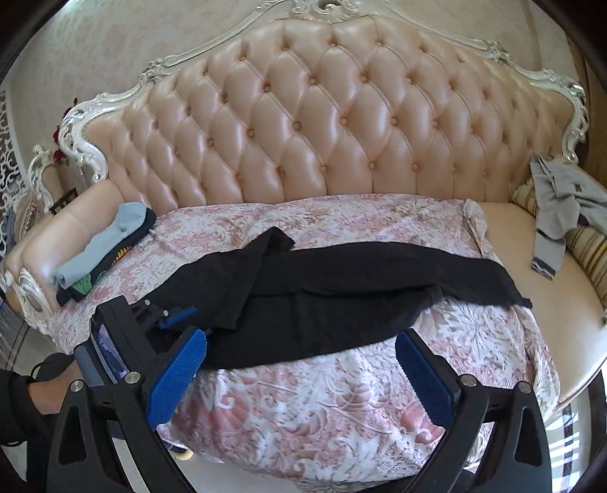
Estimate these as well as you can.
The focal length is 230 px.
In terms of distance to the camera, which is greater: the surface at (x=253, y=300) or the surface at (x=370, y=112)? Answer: surface at (x=370, y=112)
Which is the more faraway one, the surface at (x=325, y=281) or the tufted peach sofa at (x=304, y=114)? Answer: tufted peach sofa at (x=304, y=114)
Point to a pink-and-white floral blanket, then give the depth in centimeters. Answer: (x=323, y=398), 22 centimeters
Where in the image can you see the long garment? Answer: (x=342, y=292)
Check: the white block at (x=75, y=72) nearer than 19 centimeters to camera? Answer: not visible
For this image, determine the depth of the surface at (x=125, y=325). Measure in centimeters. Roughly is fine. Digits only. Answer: 20
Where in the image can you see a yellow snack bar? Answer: yellow snack bar not found
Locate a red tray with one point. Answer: not in frame
